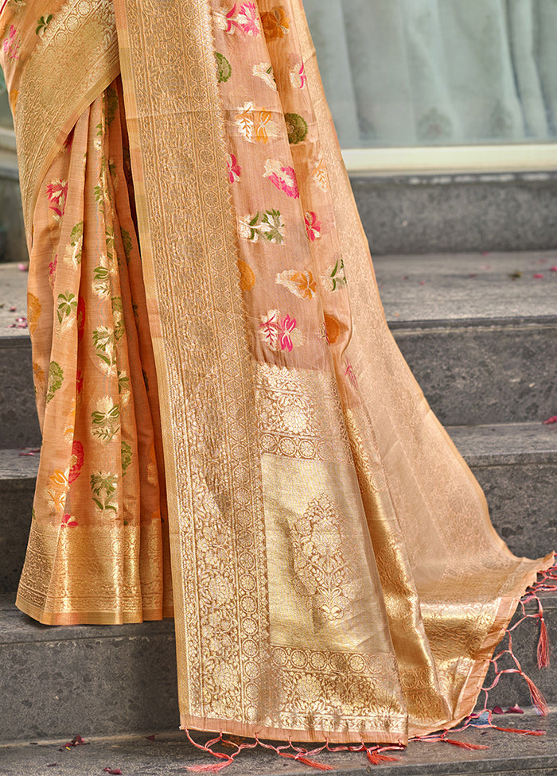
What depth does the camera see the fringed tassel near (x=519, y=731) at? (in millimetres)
1732 mm

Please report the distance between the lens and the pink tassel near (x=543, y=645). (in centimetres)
181.2 cm

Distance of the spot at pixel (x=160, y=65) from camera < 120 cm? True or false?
false

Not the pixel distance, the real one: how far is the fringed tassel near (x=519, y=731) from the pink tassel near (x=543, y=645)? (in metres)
0.134 m

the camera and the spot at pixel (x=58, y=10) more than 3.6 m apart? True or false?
false

